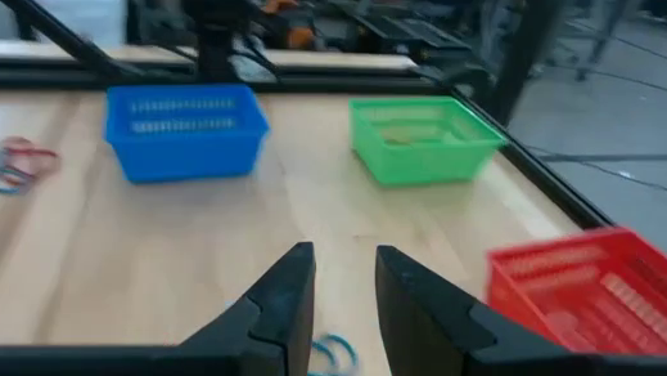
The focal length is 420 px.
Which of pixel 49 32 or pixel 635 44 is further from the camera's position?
pixel 635 44

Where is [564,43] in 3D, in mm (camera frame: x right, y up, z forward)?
(2167, 1360, 4011)

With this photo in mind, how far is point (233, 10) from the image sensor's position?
525 mm

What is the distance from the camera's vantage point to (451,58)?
227.3 centimetres

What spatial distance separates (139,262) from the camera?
32.5cm

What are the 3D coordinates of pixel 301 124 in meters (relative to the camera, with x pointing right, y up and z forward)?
(-0.044, 0.085, 0.553)

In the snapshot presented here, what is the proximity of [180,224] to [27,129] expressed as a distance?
0.245m

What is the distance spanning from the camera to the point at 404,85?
0.665 metres

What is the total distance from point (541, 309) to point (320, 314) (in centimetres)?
18.3

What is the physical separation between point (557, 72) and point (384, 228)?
4.158 meters

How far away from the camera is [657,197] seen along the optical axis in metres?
2.277

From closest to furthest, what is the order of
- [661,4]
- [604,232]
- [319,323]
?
[319,323], [604,232], [661,4]

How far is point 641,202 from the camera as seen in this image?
221.7 centimetres

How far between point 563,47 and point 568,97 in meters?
0.908

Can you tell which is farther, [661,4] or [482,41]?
[661,4]

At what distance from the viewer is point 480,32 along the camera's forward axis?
3.786m

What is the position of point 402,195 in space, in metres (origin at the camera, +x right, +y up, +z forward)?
(0.074, -0.008, 0.455)

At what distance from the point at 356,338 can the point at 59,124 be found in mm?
418

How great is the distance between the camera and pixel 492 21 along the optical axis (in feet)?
11.604

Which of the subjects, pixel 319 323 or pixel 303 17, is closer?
pixel 319 323

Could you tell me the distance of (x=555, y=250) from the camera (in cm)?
33.9

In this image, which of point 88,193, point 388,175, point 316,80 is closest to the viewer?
point 88,193

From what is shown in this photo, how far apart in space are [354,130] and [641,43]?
5440 mm
